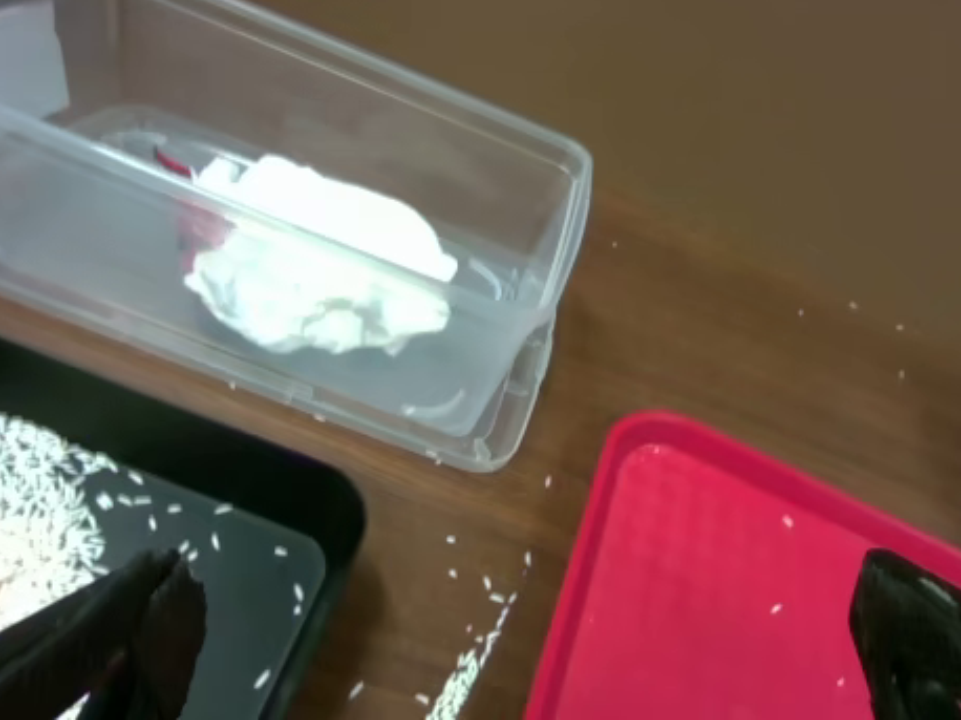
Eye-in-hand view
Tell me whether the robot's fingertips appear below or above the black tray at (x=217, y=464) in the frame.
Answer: below
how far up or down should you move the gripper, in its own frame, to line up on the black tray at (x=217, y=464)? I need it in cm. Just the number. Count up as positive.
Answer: -9.5
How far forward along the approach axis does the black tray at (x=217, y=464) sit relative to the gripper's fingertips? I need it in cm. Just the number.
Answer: 15.7
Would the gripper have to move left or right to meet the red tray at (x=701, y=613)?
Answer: right
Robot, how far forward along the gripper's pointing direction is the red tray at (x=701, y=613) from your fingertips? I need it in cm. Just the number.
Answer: 16.7
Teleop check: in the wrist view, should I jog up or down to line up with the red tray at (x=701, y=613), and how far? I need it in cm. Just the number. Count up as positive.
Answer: -19.0
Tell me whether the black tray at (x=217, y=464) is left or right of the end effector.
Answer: left
